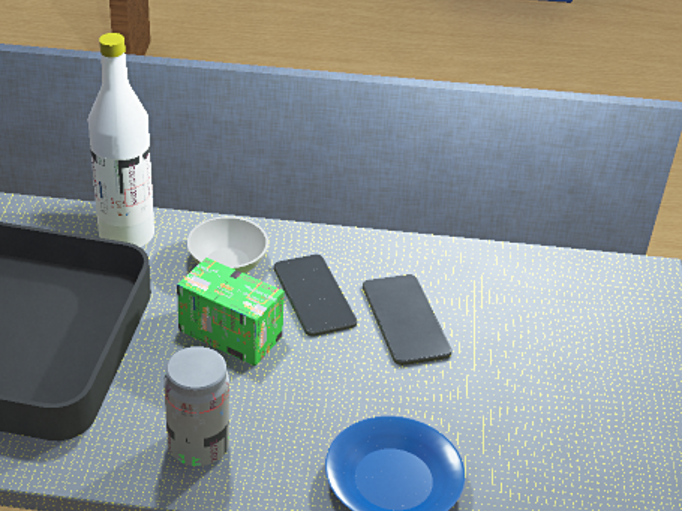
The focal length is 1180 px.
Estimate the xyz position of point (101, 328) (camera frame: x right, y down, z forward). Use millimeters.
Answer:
(-298, 91, 1457)

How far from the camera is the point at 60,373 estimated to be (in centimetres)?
139.4

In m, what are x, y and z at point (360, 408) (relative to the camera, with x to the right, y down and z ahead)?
(0.022, 0.178, 1.386)

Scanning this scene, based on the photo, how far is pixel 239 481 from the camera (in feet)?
4.24

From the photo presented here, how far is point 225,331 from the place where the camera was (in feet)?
4.66

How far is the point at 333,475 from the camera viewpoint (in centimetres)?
128.4

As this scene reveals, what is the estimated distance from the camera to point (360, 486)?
1293 millimetres

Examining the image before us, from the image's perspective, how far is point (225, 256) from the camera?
1.57 metres

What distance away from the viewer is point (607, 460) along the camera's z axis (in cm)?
134.9

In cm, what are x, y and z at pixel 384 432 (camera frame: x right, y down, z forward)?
(4.9, 20.0, 134.3)

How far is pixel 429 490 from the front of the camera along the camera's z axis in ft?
4.25

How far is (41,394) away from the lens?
1.37 m
